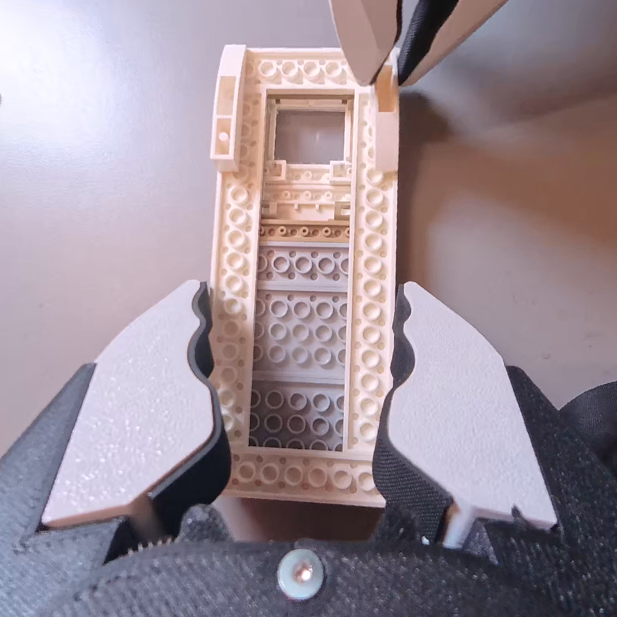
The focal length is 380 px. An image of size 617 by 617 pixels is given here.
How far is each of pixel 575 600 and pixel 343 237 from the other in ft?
0.368

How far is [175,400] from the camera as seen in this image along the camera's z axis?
0.080m

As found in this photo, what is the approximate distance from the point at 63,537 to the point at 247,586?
0.099 ft

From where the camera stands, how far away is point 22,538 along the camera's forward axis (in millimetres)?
56

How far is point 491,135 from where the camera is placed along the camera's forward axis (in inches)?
5.93

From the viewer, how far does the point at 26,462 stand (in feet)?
0.219

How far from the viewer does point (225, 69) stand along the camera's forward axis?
13.6 centimetres

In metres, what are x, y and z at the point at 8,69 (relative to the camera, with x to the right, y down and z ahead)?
(-0.128, -0.101, 0.162)

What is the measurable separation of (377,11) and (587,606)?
0.129 meters

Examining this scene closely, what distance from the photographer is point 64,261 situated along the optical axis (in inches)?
6.03

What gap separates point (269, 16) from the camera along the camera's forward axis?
0.159m

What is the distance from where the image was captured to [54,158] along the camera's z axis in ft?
0.517

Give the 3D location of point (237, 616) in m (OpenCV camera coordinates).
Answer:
(-0.009, 0.037, 0.046)

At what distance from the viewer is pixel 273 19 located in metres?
0.159

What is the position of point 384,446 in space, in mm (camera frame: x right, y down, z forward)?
(14, 26, 72)
